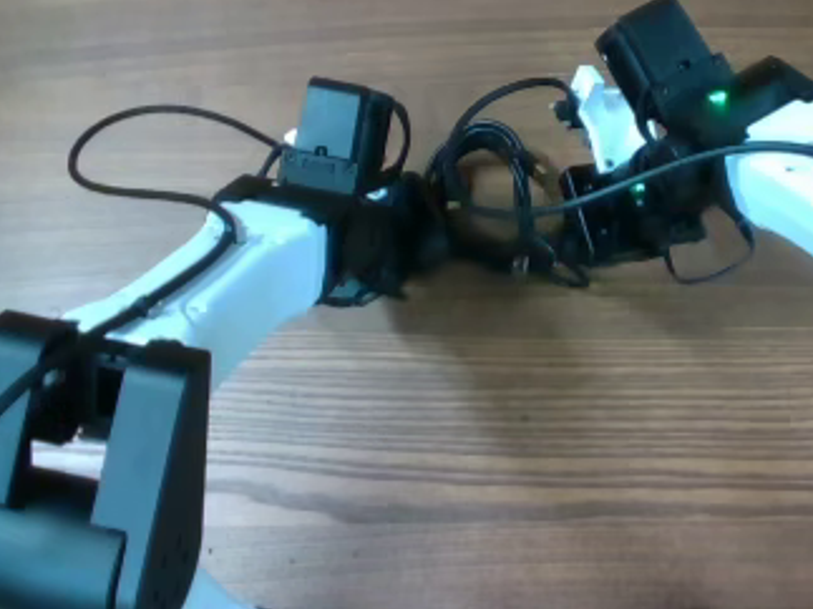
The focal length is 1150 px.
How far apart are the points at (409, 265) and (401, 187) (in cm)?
5.7
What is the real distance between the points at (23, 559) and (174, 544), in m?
0.06
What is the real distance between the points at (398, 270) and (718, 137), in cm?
31.0
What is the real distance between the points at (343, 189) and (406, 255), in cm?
11.9
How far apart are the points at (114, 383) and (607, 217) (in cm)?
36.9
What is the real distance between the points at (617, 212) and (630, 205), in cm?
1.4
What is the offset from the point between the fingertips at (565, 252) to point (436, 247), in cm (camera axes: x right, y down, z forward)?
-9.3, -0.3, -4.0
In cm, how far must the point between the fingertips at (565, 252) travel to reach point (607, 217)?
10.3
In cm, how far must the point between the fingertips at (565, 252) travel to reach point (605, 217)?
10.4
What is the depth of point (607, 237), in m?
0.77
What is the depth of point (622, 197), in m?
0.76
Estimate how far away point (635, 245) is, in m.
0.78
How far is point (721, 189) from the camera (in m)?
0.64
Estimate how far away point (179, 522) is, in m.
0.48
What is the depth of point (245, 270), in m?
0.57
